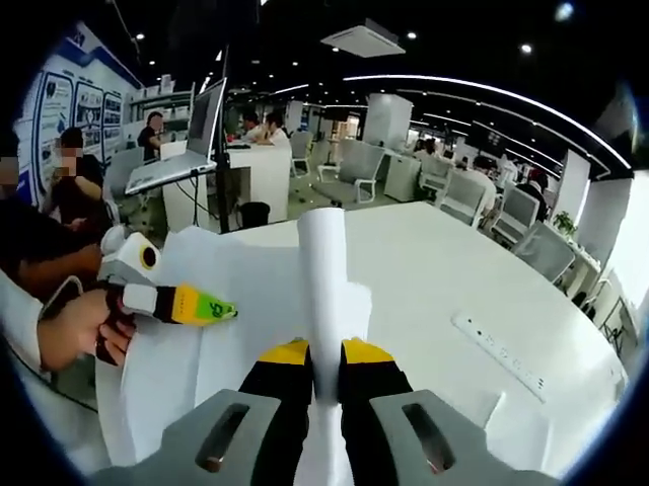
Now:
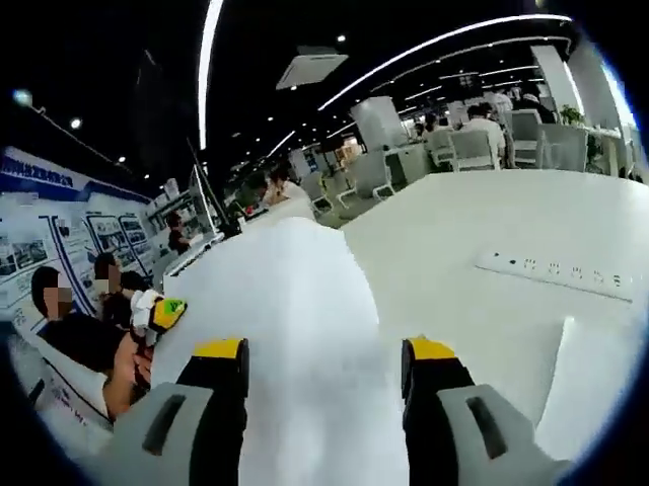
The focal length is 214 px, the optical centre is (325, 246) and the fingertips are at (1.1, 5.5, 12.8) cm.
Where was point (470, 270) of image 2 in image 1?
[445, 323]
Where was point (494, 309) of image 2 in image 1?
[458, 365]
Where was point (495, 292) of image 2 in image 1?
[461, 351]
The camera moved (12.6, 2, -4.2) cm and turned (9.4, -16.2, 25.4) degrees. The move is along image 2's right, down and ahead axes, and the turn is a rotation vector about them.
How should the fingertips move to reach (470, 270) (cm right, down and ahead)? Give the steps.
Match in image 1: (445, 323)
Lens distortion: too large to triangulate
Depth by eye: about 25.8 cm
Right of the camera: about 21.1 cm
Down from the camera: about 3.6 cm
Offset = (right, down, depth) - fingertips = (21.1, 3.6, 25.8) - (1.1, 5.5, 12.8) = (20.0, -1.9, 13.0) cm
Between the fingers? no
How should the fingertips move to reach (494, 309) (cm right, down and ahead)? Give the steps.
Match in image 1: (458, 365)
Lens distortion: too large to triangulate
Depth by eye: about 18.1 cm
Right of the camera: about 19.5 cm
Down from the camera: about 7.3 cm
Offset = (right, down, depth) - fingertips = (19.5, 7.3, 18.1) - (1.1, 5.5, 12.8) = (18.4, 1.8, 5.3) cm
Between the fingers? no
